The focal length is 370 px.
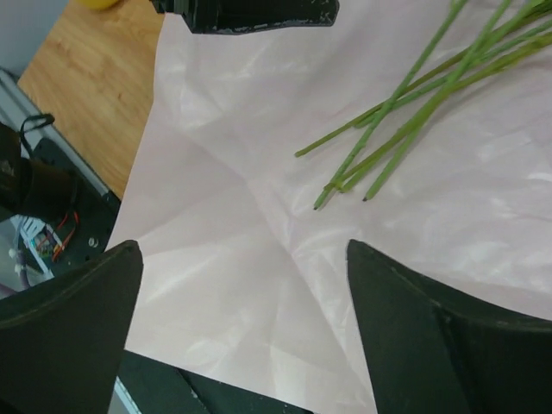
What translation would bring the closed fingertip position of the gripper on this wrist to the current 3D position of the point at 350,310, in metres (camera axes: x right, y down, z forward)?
(0.073, 0.059, 0.130)

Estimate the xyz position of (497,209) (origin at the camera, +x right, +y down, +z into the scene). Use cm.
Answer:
(14.6, 0.1, 25.7)

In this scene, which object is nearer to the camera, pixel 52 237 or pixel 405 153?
pixel 405 153

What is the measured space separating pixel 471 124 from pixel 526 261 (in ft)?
0.326

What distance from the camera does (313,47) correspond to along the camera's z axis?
336 millimetres

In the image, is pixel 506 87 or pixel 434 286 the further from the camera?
pixel 506 87

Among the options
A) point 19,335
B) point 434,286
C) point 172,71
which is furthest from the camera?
point 172,71

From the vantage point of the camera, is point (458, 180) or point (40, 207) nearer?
point (458, 180)

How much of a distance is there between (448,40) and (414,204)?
0.131 m

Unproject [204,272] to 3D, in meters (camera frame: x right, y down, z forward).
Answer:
(-0.064, 0.058, 0.325)

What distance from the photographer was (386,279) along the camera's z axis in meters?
0.108

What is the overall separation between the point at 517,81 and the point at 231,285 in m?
0.260

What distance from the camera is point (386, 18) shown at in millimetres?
316

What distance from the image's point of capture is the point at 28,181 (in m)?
0.349

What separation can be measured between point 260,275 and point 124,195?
0.169 meters

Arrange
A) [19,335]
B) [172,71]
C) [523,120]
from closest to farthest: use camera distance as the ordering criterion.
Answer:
[19,335] → [523,120] → [172,71]

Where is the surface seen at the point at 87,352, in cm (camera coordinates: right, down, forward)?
(-5.0, 3.9, 9.5)

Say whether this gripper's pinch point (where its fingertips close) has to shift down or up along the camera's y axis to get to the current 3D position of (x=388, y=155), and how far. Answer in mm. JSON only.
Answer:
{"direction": "up", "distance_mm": 57}

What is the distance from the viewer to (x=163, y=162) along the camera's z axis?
365 mm

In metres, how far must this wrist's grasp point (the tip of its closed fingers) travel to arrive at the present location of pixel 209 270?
0.185

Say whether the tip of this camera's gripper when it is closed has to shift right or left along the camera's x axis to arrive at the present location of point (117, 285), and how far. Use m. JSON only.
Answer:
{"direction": "left", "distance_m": 0.033}

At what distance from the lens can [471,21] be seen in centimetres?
28.9

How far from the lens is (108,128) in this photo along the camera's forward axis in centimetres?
42.3

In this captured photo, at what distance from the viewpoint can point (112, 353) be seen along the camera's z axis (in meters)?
0.114

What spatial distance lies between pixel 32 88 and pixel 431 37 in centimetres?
52.0

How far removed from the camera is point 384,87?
304 mm

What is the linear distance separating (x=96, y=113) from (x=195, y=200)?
20.4cm
